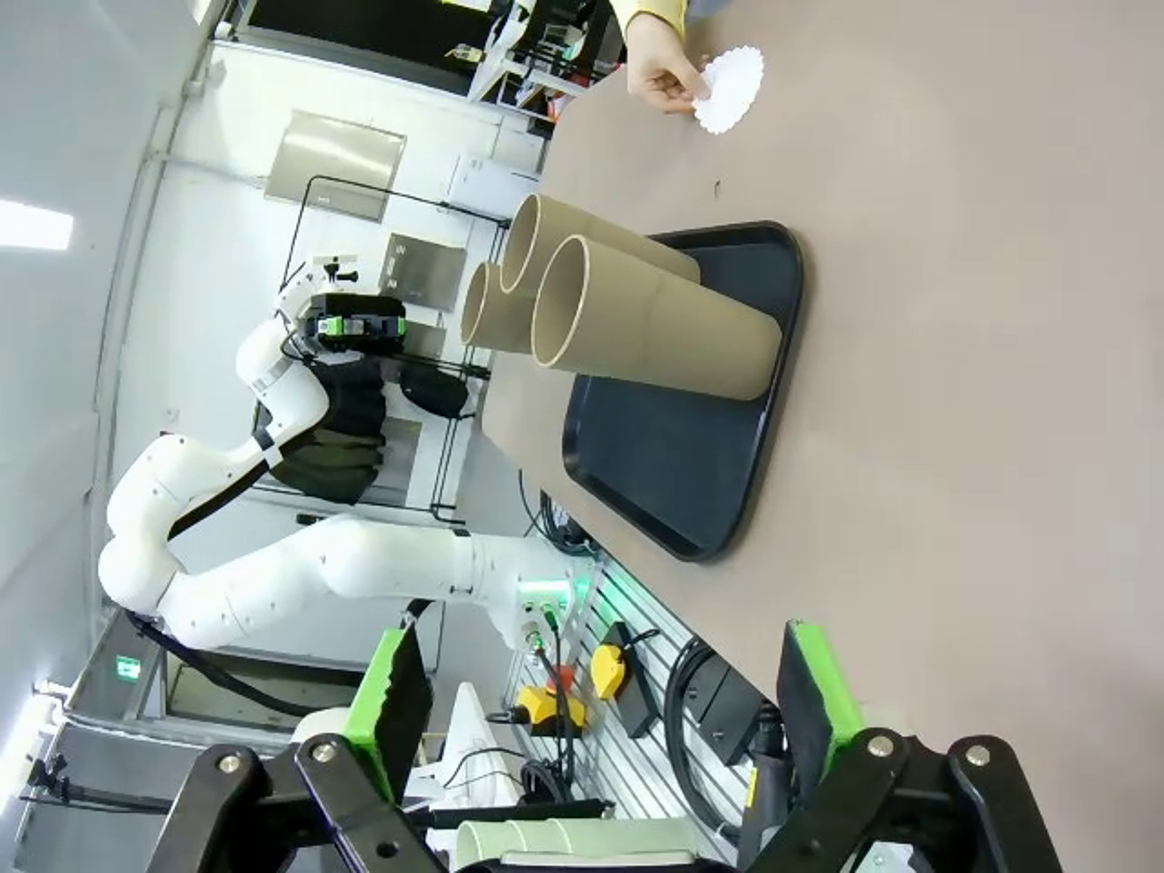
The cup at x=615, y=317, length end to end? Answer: About 6.6 inches
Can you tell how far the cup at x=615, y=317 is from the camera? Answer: About 14.9 inches
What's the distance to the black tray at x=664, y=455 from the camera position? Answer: About 22.1 inches
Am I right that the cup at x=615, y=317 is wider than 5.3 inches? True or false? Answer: False
